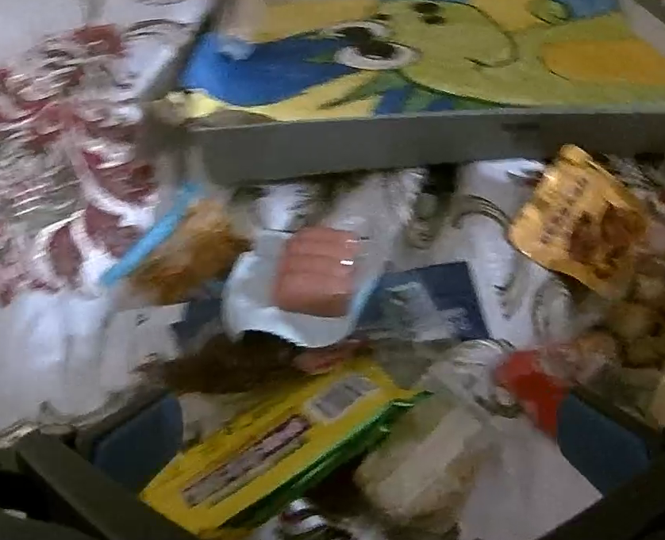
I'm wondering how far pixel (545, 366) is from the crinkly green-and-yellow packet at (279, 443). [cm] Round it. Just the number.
12
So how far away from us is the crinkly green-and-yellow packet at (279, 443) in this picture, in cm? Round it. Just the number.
20
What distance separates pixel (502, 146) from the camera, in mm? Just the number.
296
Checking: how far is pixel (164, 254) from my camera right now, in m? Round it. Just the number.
0.30
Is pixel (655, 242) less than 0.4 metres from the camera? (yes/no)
Yes
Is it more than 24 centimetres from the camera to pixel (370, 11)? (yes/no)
Yes
